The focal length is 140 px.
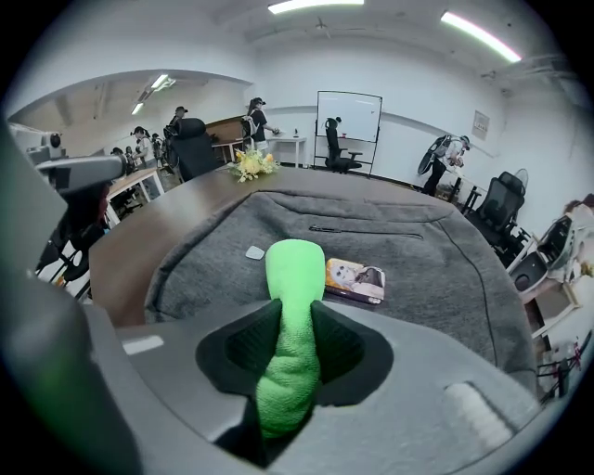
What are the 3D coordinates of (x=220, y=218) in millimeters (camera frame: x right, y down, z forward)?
(-123, -21, 206)

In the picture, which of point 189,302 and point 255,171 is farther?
point 255,171

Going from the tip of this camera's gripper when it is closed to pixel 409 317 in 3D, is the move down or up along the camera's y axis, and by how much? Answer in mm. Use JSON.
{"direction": "down", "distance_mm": 33}

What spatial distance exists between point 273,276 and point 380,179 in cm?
352.4

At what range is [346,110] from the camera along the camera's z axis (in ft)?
6.651

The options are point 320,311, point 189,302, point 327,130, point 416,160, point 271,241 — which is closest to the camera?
point 320,311

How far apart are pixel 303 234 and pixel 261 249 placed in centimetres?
6.3

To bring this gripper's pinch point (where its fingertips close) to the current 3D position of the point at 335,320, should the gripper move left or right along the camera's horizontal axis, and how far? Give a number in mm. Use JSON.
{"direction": "right", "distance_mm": 30}

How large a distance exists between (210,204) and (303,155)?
337.5 centimetres

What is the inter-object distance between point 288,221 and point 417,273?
0.185 meters

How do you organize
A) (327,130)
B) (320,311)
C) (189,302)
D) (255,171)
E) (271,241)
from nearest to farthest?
(320,311) < (189,302) < (271,241) < (255,171) < (327,130)

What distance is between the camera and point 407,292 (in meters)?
0.123

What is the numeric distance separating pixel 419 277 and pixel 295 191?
0.236m

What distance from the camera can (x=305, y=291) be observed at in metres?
0.103

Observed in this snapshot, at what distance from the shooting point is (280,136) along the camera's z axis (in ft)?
10.017

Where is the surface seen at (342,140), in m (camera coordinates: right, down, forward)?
(0.919, -1.897, 2.547)

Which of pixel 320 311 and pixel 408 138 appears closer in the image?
pixel 320 311

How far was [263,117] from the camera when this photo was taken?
202.6cm

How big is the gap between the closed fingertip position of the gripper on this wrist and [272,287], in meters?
0.016

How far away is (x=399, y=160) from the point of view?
7.877ft

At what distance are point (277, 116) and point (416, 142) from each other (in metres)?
3.108

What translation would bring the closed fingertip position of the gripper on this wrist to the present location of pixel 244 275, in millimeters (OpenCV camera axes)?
(-57, -1, 51)

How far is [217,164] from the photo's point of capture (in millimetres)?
1229

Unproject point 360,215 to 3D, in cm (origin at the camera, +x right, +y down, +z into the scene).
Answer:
(10.1, -2.6, 21.4)

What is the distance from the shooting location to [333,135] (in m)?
1.846

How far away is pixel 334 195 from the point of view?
0.843 feet
